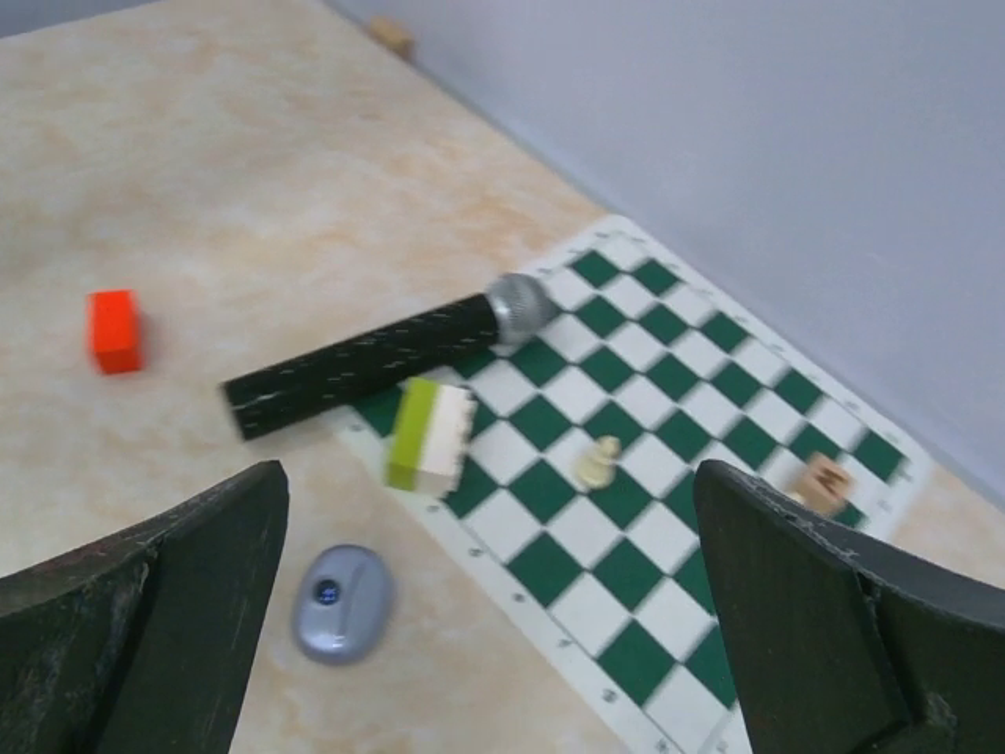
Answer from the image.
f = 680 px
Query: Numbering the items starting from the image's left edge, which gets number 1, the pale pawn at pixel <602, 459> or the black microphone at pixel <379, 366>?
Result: The black microphone.
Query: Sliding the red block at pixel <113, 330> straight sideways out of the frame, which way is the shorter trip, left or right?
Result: Left.
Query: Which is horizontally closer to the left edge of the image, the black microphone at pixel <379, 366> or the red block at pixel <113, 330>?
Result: The red block.
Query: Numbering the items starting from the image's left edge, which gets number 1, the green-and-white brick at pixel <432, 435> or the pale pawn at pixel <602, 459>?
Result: The green-and-white brick.
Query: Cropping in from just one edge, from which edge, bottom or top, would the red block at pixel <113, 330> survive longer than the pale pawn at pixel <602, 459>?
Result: Bottom.
